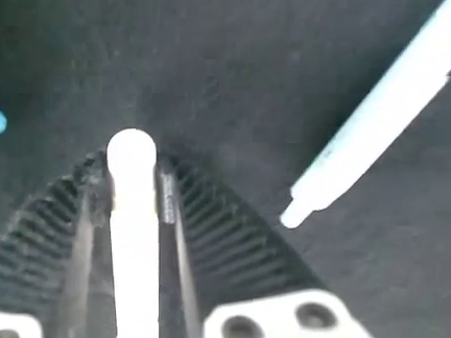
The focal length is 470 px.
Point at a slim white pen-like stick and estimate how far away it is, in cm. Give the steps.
Pixel: (418, 73)
Edges: (387, 71), (427, 103)
Apparent size = √((427 − 387)² + (103 − 71)²) = 51 px
Actual size ≈ 1.4 cm
Distance from the camera = focal length × actual size ÷ apparent size = 470 × 1.4 ÷ 51 = 12.9 cm
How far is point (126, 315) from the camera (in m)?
0.137
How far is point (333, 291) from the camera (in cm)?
16.3
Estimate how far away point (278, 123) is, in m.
0.137
